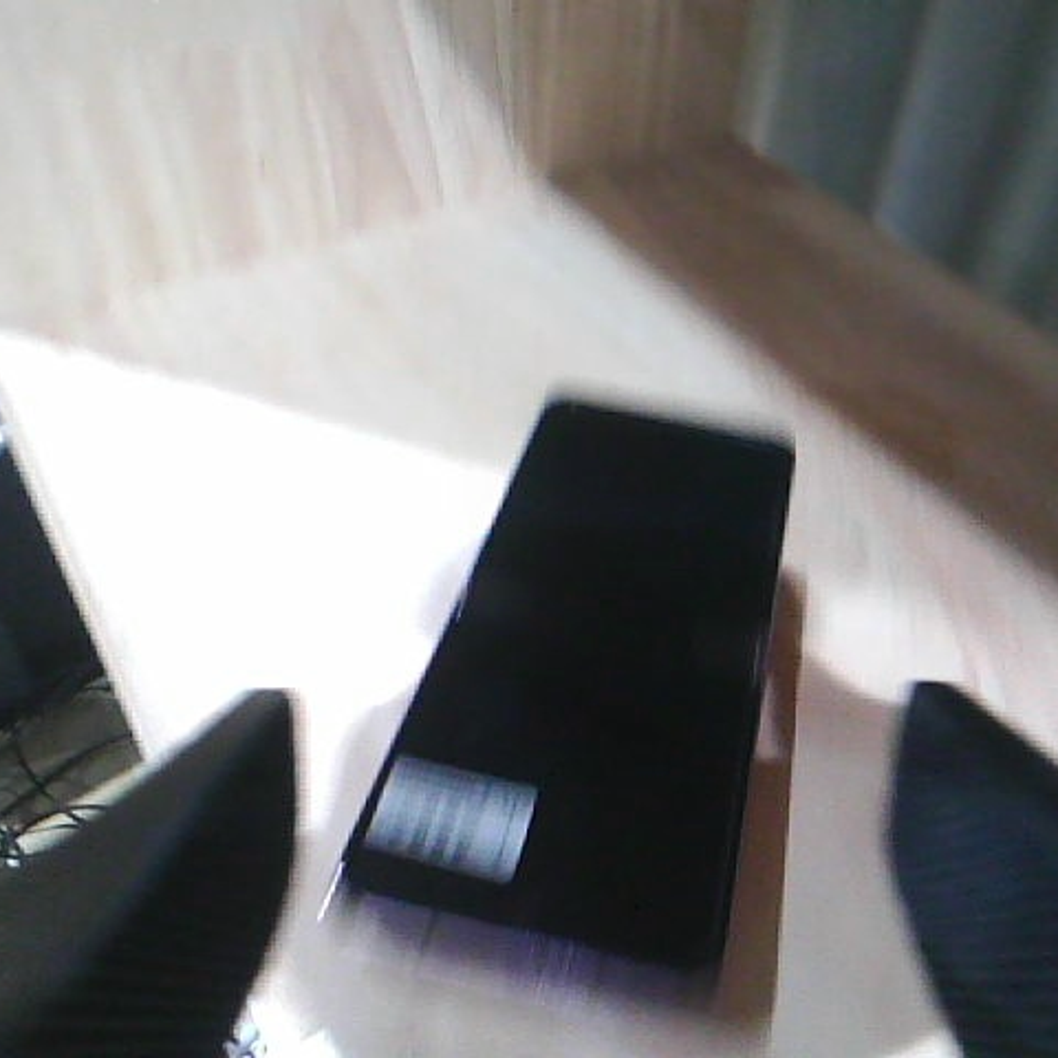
breadth of the phone: 0.076m
depth reading for the phone: 0.254m
